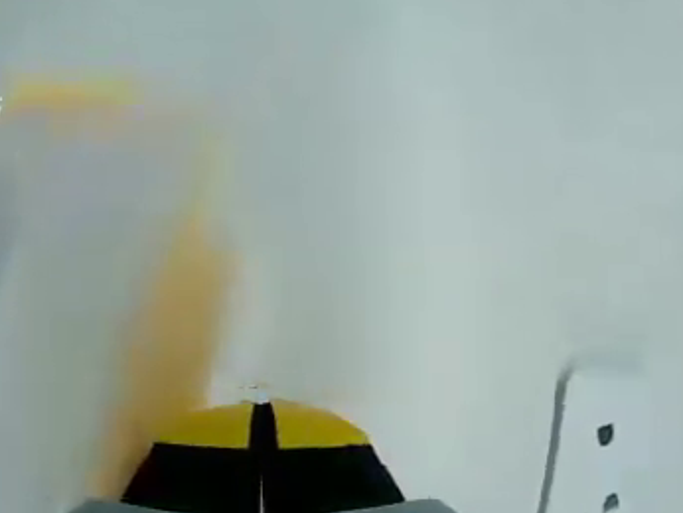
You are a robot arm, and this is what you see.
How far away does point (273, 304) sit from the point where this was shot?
Looks like 16.6 cm.
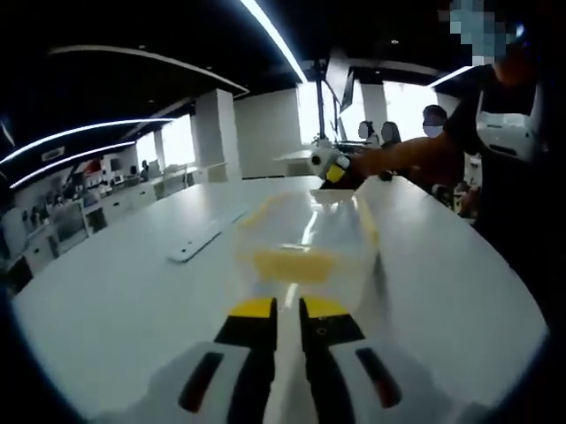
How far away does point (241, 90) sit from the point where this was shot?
Looks like 437.0 cm.
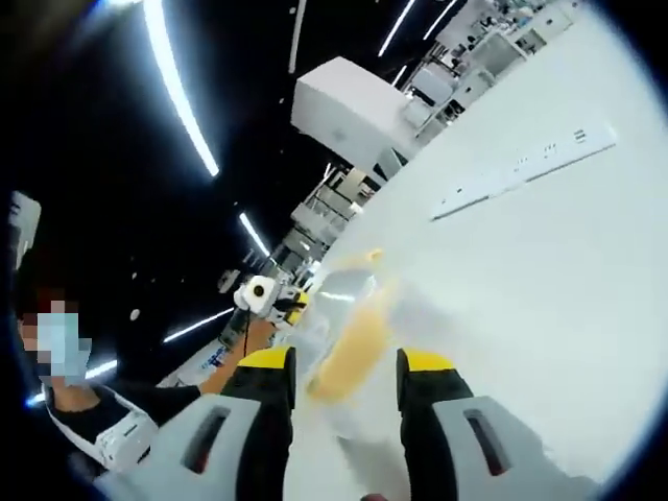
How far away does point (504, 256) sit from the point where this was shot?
Looks like 15.0 cm.
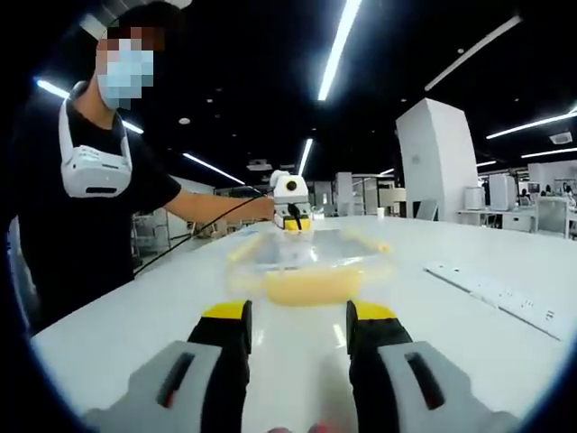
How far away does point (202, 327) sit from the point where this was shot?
Looks like 7.2 cm.
